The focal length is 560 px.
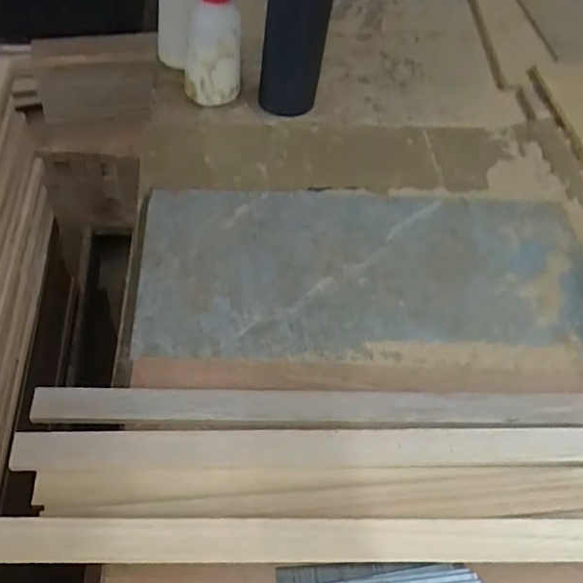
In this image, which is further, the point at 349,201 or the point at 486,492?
the point at 349,201

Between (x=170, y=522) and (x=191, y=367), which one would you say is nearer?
(x=170, y=522)

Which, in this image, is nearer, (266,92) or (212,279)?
(212,279)

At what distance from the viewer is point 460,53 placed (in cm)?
79.6

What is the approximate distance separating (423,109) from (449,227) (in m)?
0.209

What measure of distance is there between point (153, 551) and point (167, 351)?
0.566ft

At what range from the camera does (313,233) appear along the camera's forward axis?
20.93 inches

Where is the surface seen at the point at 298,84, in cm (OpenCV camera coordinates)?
(0.3, -22.9, 68.3)

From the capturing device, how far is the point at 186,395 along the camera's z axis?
38.6 centimetres

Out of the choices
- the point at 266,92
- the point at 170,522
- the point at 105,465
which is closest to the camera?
the point at 170,522

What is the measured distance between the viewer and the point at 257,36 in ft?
2.173

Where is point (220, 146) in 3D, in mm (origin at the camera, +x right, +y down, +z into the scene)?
(-79, -151, 623)

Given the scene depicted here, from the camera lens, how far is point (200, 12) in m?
0.587

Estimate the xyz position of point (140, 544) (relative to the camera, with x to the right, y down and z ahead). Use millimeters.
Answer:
(-85, 144, 294)

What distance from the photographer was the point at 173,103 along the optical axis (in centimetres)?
64.8

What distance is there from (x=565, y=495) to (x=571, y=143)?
447 millimetres

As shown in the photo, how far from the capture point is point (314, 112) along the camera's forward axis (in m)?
0.673

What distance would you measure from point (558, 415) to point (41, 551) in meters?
0.352

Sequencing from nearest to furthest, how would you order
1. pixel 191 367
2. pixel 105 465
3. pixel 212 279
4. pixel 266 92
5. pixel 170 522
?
pixel 170 522, pixel 105 465, pixel 191 367, pixel 212 279, pixel 266 92

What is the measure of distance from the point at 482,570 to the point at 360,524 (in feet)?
0.262

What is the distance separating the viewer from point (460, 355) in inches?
18.08

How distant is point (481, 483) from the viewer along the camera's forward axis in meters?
0.361

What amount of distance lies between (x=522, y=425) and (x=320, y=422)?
5.46 inches
